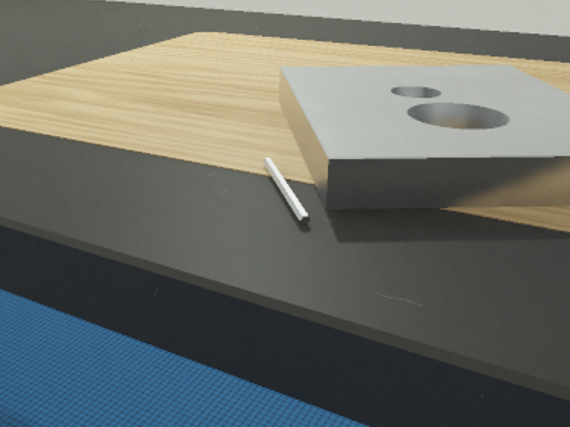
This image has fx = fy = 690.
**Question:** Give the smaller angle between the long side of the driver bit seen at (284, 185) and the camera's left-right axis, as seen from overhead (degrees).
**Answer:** 76

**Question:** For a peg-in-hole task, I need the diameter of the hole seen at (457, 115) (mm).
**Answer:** 40

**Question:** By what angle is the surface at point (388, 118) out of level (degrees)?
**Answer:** 0

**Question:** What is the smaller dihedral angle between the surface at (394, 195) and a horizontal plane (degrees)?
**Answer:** 90

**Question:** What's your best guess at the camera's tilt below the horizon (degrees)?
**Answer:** 24

